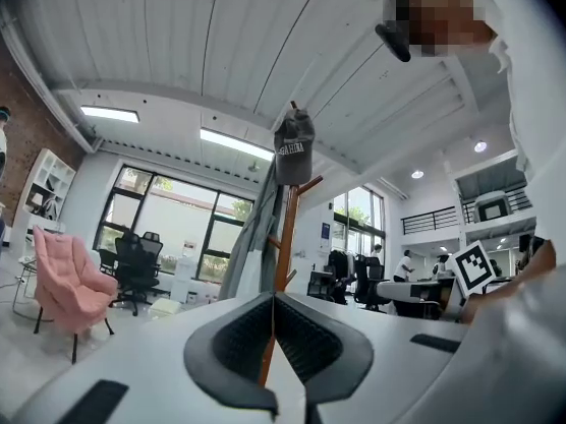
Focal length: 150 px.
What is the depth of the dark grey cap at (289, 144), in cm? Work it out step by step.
Real size ≈ 12.3 cm
Edge pixels: (274, 144), (313, 144)
Size in pixels = 313 - 274 = 39 px
Depth = focal length * real size / size in pixels = 150 * 12.3 / 39 = 47.3 cm
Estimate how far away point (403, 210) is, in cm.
667.5
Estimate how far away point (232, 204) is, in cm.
391.9
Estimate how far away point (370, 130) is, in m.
1.776
